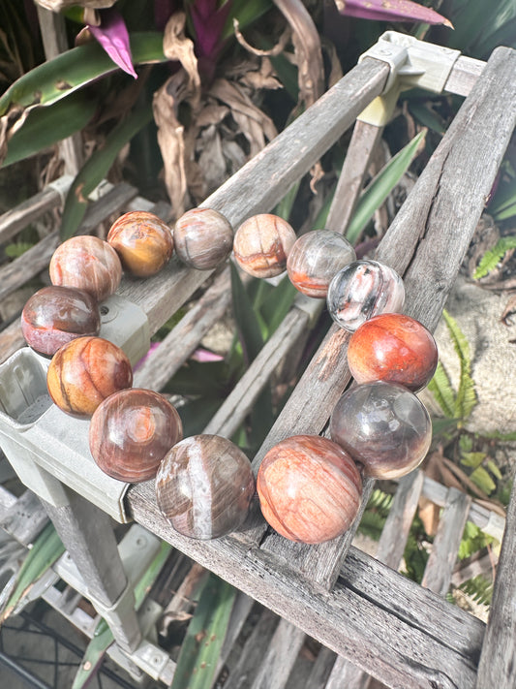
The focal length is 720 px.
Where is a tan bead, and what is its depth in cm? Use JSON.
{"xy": [87, 374], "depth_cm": 13.4}
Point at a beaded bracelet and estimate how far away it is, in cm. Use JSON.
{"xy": [213, 461], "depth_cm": 12.5}
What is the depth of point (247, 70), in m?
0.331
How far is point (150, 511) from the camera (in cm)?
13.1
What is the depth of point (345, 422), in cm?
12.9
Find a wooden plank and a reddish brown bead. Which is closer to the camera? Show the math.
Wooden plank: at (265, 181), depth ~ 18.1 cm
Reddish brown bead: at (309, 488), depth ~ 12.0 cm
Comparison: 12.0 < 18.1
Answer: reddish brown bead
